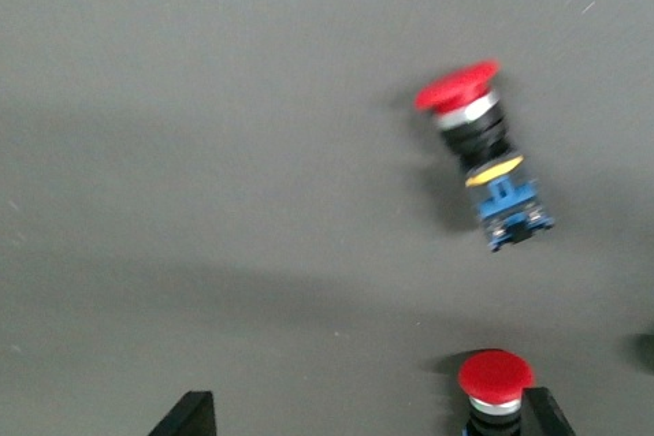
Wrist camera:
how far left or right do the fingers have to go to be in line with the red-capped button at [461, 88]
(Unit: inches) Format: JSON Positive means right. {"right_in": 1.3}
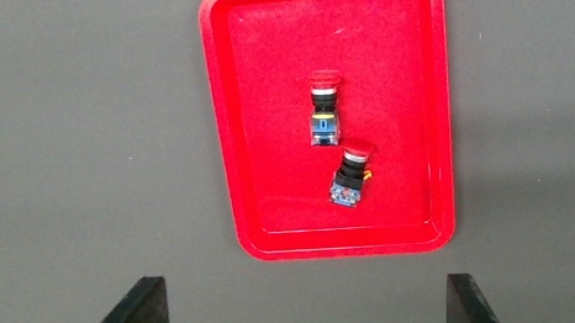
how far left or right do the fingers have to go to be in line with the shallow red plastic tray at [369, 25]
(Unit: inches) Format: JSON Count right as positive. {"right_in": 1.7}
